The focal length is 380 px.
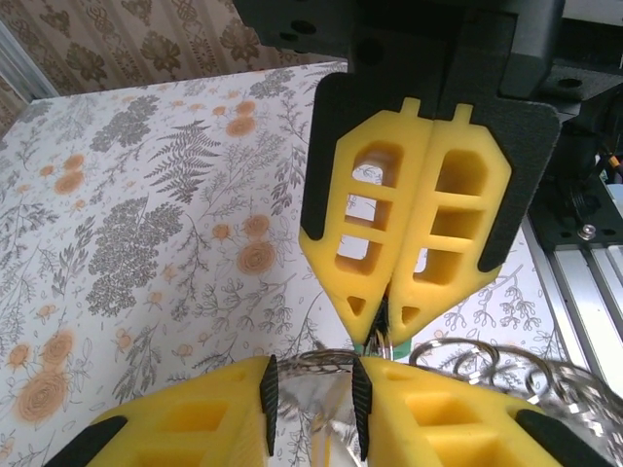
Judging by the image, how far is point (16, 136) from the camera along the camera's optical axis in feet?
1.92

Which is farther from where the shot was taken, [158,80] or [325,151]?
[158,80]

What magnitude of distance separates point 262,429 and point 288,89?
0.53 metres

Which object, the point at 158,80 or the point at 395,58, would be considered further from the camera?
the point at 158,80

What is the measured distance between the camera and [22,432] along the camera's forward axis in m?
0.31

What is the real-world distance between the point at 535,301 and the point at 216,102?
477mm

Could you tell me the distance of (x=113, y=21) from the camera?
59.2cm

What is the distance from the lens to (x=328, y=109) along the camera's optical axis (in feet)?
0.27

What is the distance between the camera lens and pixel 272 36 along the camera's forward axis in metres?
0.10

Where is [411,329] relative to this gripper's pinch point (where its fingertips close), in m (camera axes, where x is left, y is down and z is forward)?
(-0.024, -0.009, 0.007)

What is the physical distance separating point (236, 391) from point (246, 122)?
1.586 feet

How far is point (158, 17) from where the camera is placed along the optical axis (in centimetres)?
58.4

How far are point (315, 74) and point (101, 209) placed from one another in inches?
13.64

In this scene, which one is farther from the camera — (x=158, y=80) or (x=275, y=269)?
(x=158, y=80)

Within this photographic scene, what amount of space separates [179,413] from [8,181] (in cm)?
60.9

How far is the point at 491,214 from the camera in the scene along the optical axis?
0.09m

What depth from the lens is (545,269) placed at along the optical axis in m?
0.33

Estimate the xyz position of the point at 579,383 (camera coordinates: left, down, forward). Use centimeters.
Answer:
(-19.0, 10.7, 26.9)

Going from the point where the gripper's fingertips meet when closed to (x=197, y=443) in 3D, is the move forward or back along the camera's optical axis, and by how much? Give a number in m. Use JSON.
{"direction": "back", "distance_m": 0.035}

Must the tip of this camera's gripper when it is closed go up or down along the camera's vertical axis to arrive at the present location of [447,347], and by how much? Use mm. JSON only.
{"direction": "down", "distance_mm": 56}

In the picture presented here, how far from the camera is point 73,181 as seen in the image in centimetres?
49.7

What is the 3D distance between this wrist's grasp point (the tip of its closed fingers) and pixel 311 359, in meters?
0.22

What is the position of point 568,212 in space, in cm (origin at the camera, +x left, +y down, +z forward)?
(-23.3, -2.0, 34.4)

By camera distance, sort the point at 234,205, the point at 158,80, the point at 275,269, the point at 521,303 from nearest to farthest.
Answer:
the point at 521,303
the point at 275,269
the point at 234,205
the point at 158,80

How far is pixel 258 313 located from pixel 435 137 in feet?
0.94

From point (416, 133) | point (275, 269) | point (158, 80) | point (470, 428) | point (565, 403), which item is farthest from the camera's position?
point (158, 80)

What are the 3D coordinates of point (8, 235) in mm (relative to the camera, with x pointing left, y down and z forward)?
(372, 2, 455)
